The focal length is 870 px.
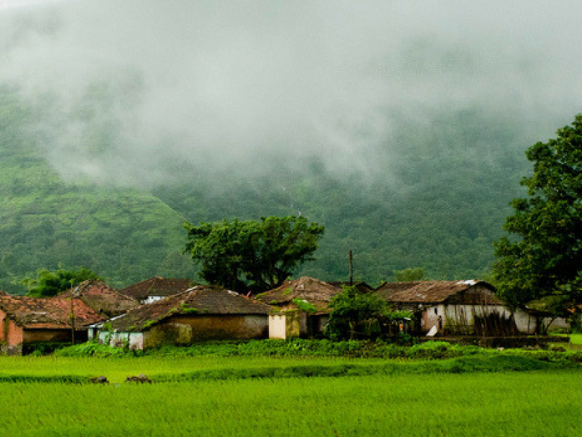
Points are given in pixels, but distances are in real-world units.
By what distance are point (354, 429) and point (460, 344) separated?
120ft

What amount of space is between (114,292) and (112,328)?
67.5 ft

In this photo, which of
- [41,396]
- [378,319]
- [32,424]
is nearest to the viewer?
[32,424]

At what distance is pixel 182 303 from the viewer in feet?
195

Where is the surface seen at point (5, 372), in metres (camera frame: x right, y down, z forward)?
(-12.01, 6.47, 36.55)

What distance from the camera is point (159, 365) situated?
42949mm

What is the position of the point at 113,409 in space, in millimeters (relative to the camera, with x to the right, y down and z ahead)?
(-4639, 5013, 22740)

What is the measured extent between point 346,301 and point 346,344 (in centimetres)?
434

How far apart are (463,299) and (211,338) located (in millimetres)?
17681

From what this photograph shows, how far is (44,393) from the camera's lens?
92.2ft

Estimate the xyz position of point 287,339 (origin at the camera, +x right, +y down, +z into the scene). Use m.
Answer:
(-0.23, 8.29, 59.40)

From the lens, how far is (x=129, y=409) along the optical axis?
74.5ft

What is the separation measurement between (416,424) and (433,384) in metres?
10.2

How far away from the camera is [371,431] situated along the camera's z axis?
732 inches

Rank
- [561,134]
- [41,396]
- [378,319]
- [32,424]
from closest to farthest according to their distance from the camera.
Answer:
[32,424] → [41,396] → [561,134] → [378,319]

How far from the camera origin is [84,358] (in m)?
53.6

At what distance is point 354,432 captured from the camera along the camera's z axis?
18.6m

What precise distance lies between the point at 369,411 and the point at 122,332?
38652 millimetres

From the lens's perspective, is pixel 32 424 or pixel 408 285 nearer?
pixel 32 424

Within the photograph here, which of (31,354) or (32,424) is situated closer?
(32,424)

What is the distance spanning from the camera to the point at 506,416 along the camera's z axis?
2072 centimetres

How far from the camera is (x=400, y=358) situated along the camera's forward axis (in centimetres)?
4432

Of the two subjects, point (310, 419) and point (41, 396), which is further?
point (41, 396)
